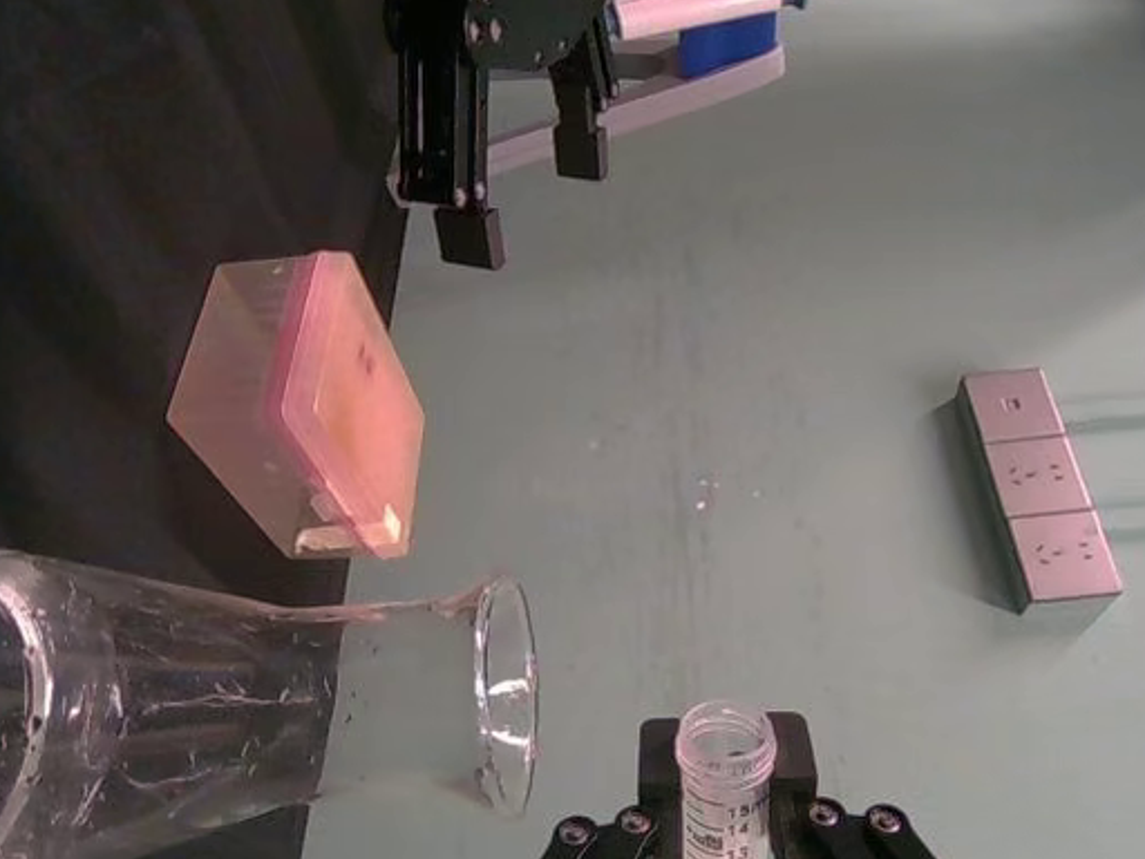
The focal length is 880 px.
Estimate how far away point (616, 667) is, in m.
0.789
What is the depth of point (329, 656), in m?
0.153
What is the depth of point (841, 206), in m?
1.093
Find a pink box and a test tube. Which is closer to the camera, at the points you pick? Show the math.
Pink box: pixel (296, 406), depth ≈ 31.9 cm
Test tube: pixel (723, 737), depth ≈ 15.2 cm
Depths: 15.2 < 31.9
Closer: test tube
